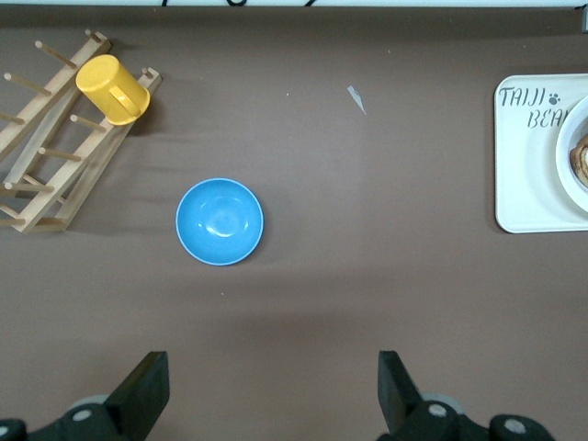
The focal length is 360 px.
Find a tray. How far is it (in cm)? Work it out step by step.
Pixel: (537, 156)
Opposite edges: (541, 75), (541, 231)
Apparent size = 231 − 75 = 156 px
Physical size ≈ 26.6 cm
Depth = focal length × physical size / apparent size = 360 × 26.6 / 156 = 61.4 cm
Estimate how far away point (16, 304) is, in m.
0.595
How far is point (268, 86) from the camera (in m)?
0.589
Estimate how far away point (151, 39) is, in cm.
58.1
